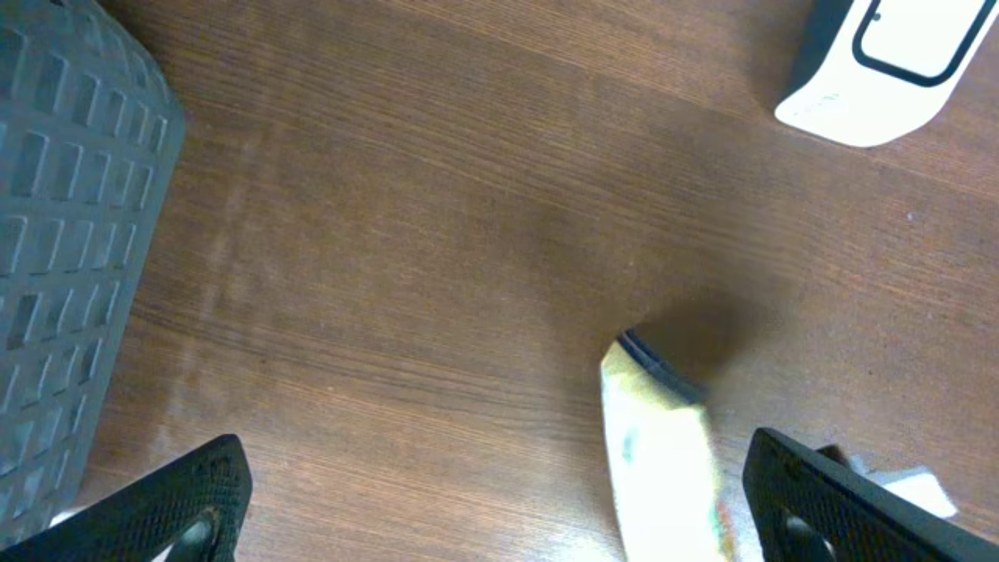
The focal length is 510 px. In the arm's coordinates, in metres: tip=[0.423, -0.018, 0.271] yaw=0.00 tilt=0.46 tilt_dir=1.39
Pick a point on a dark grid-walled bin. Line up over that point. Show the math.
Dark grid-walled bin: pixel (91, 117)
Going straight down, the gripper lands at: (465, 324)
Offset right in the picture ≈ -0.182 m
Offset up in the picture ≈ 0.109 m
Picture right, in the arm's axes = (cos(yaw), sin(yaw)) = (cos(0.00), sin(0.00)) = (1.000, 0.000)
Picture up, in the arm's axes = (-sin(yaw), cos(yaw)) = (0.000, 1.000)
Move = offset right × picture right + offset up × picture up = -0.182 × (1.000, 0.000) + 0.109 × (0.000, 1.000) = (-0.182, 0.109) m
Target = tip + move = (0.423, -0.018) + (-0.182, 0.109) = (0.241, 0.091) m
Distance to move = √((-0.182)² + 0.109²) = 0.212 m
Lined up to begin with (within 0.02 m)? 0.212 ≥ 0.02, so no
